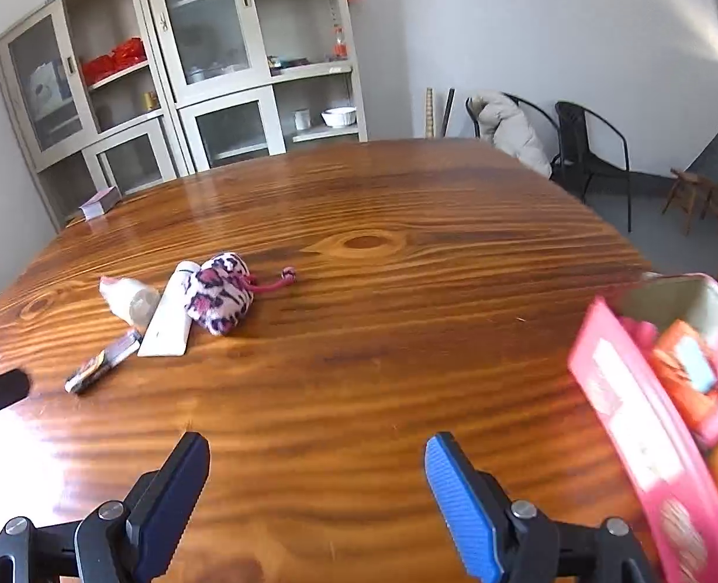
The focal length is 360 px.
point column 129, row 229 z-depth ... 20 inches
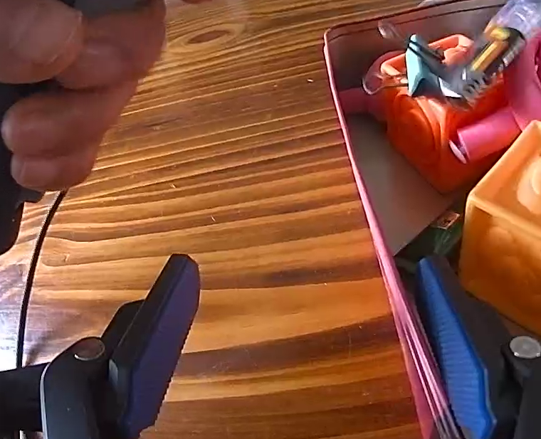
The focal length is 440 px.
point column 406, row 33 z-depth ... 9 inches
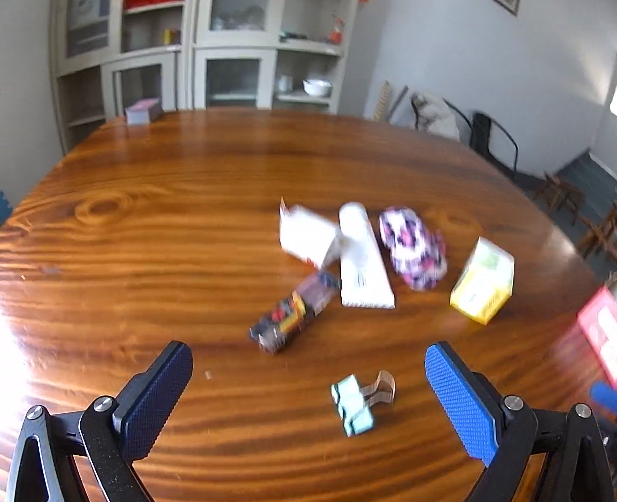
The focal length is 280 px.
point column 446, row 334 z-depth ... 8 inches
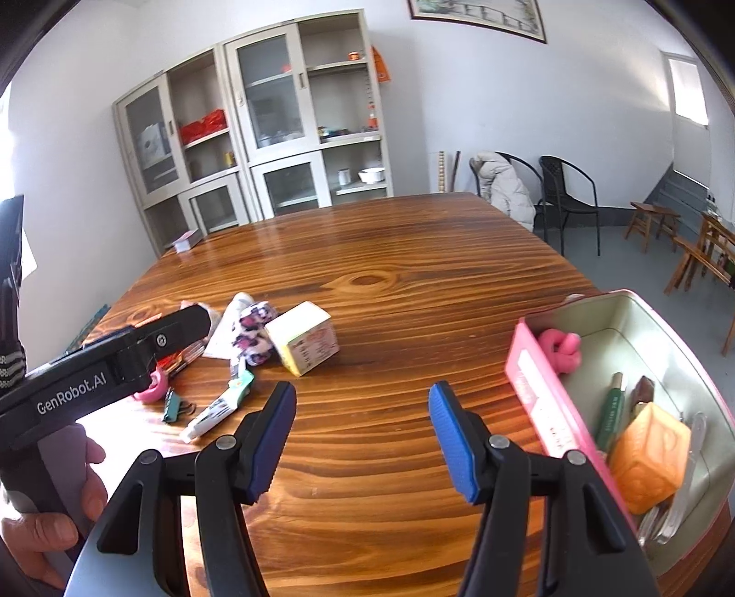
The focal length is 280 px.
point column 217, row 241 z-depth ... 28 inches
